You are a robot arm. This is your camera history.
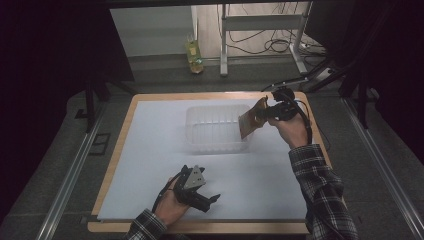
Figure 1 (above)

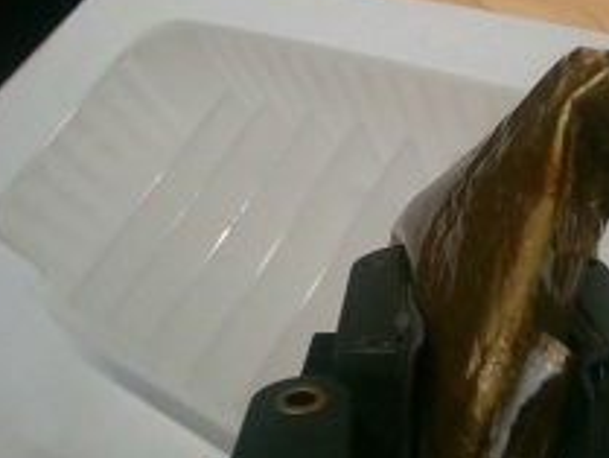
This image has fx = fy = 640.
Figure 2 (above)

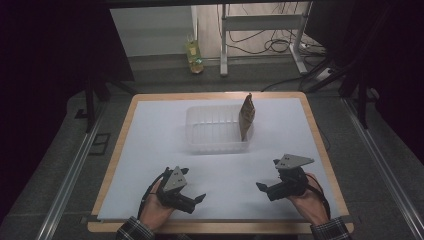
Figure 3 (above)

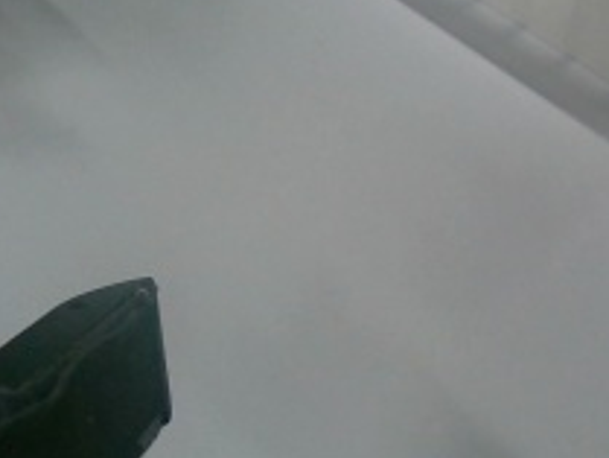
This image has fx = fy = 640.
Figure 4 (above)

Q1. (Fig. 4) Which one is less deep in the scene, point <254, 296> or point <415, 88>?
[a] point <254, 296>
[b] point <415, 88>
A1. a

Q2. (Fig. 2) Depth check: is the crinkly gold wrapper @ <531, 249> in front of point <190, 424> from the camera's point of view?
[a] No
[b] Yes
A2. b

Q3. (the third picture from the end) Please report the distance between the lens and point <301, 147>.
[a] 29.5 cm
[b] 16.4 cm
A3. a

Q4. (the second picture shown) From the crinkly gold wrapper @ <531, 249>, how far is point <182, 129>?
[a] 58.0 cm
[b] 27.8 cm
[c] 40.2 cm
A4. b

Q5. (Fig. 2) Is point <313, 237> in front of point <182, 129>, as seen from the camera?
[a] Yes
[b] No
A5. a

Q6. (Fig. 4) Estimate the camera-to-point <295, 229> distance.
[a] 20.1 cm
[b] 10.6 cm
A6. a

